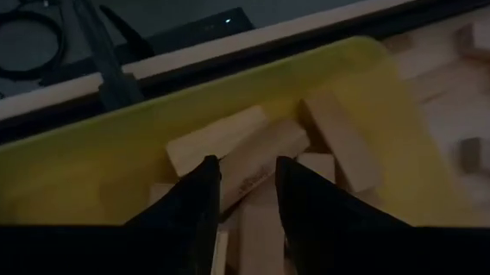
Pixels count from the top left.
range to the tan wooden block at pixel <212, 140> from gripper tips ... 8.0 centimeters
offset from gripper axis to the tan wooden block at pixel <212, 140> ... left 1.9 centimeters / down 2.0 centimeters
